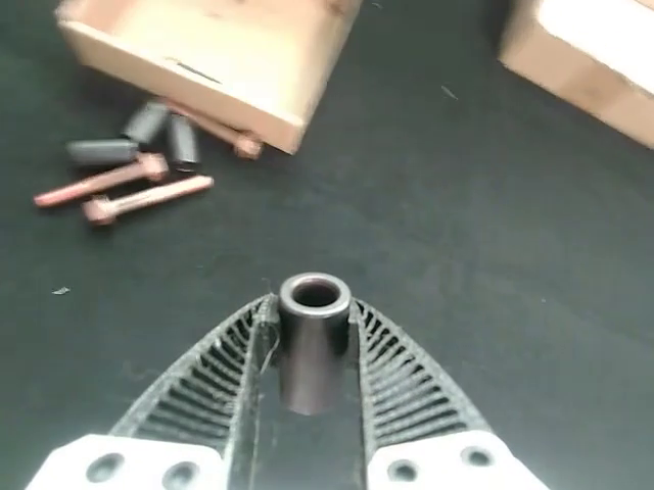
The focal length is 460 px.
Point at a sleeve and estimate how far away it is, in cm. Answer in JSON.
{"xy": [312, 338], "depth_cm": 12.1}
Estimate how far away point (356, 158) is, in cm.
36.8
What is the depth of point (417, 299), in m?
0.34
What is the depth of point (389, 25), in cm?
42.3
